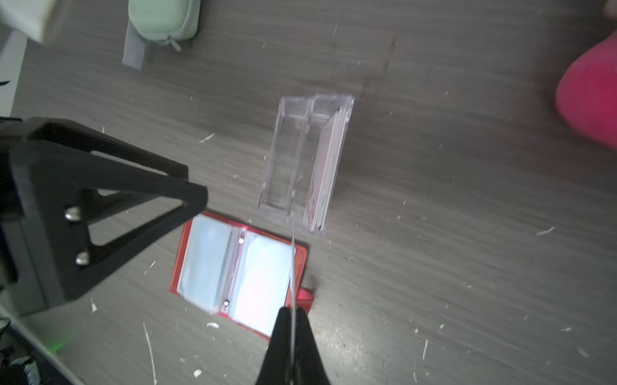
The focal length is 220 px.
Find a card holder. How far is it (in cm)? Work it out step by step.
Pixel: (234, 266)
Endpoints: (223, 316), (257, 228)
Apparent span = √((257 - 223)² + (316 - 228)²) = 94 px
Physical span ≈ 10.2 cm
Depth = focal length · physical span / apparent span = 220 · 10.2 / 94 = 23.9 cm
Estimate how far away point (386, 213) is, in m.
0.209
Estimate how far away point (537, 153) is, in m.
0.178
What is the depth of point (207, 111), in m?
0.272
